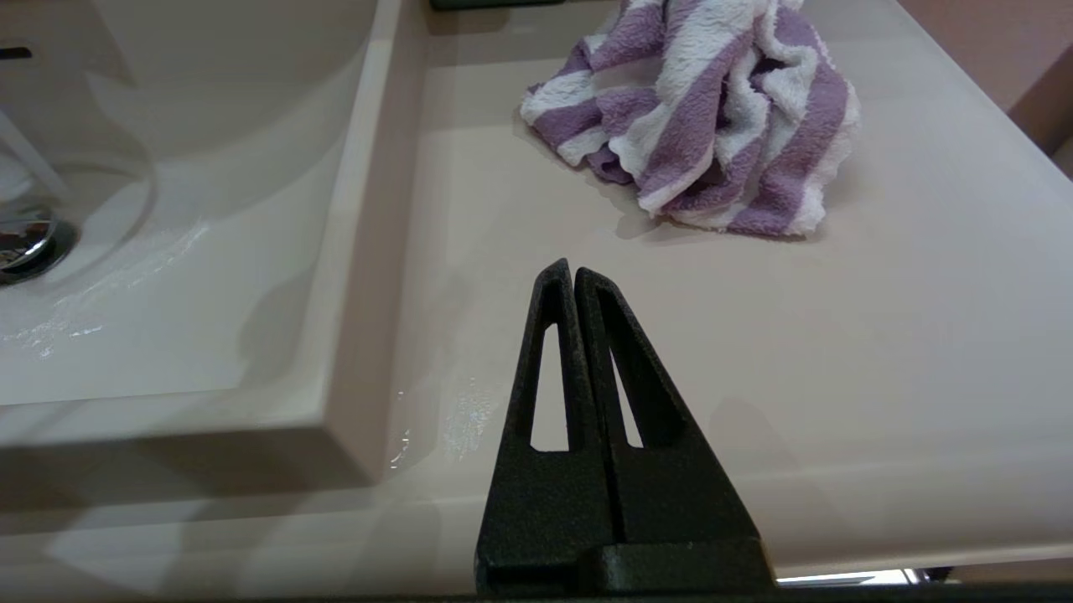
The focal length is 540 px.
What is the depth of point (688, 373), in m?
0.229
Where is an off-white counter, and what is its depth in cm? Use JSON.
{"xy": [880, 318], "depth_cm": 23.7}
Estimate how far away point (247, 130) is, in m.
0.394
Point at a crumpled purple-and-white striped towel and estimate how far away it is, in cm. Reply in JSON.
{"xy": [712, 110], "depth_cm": 23.8}
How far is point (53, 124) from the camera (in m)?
0.398
